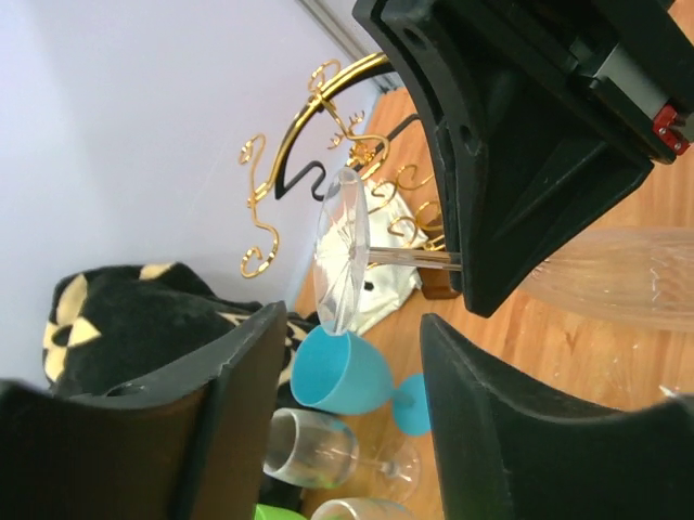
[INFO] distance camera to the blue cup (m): 0.396
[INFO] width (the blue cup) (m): 0.105
